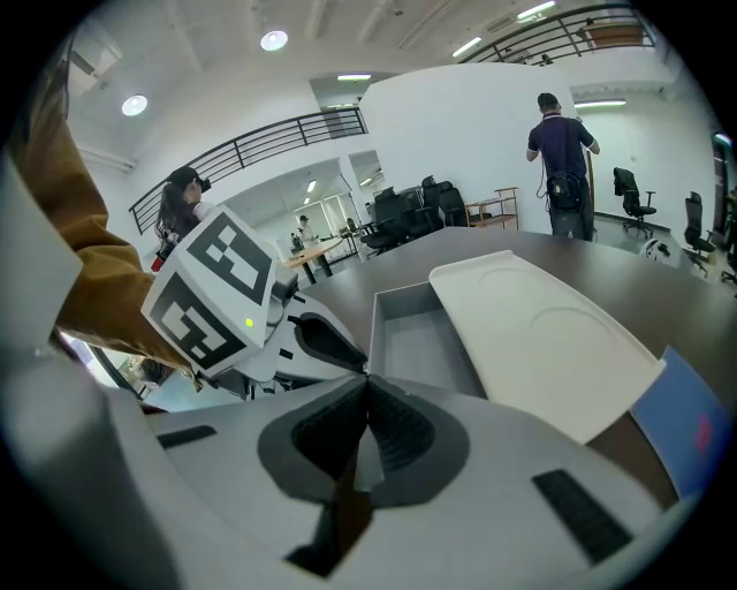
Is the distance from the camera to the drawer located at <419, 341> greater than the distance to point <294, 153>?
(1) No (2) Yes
(1)

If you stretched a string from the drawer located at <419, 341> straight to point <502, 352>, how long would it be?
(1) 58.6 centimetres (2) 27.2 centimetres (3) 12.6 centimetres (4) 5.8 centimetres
(3)

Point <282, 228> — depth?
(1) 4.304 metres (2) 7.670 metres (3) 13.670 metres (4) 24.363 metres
(1)

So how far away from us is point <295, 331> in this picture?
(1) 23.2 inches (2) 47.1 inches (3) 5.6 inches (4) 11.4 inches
(3)

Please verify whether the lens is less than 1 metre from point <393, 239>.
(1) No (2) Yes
(1)

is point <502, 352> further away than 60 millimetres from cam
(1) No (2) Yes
(2)

